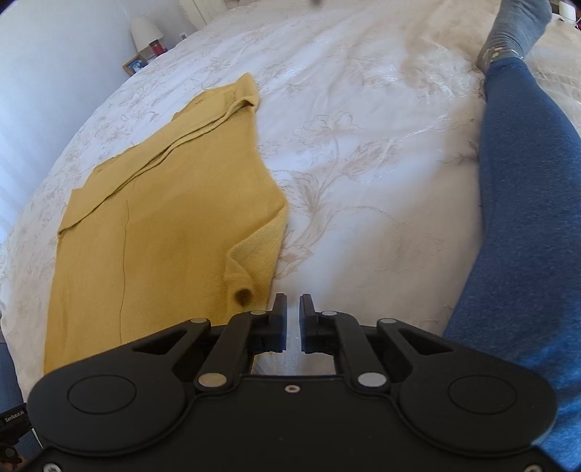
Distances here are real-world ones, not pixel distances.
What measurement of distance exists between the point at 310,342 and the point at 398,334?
0.033 meters

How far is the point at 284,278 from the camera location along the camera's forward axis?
0.193m

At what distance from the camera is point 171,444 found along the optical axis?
3.5cm

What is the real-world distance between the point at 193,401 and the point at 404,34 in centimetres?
58.3

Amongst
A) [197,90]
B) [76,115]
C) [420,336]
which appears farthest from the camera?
[76,115]

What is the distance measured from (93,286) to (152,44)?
156.6 centimetres

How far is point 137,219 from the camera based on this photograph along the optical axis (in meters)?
0.286

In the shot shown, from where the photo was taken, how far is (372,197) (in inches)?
8.06

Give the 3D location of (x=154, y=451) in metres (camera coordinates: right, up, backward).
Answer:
(-0.026, -0.039, -0.033)

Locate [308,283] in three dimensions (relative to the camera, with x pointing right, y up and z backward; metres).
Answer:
(0.010, -0.031, -0.186)

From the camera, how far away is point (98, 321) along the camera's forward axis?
0.227 m

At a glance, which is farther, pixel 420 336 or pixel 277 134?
pixel 277 134

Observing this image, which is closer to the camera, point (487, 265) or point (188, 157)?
point (487, 265)

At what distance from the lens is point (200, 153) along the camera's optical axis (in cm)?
31.4

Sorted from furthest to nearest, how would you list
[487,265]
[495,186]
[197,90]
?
[197,90], [495,186], [487,265]

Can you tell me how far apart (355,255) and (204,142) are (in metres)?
0.256

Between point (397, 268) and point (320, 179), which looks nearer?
point (397, 268)

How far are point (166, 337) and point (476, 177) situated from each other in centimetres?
23.9

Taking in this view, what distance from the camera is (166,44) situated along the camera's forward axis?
136.2 centimetres

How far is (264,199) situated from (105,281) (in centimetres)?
20.8

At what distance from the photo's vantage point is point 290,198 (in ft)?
0.765

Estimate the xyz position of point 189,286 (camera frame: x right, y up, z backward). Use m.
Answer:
(-0.087, -0.040, -0.211)

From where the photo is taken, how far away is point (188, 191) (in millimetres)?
275
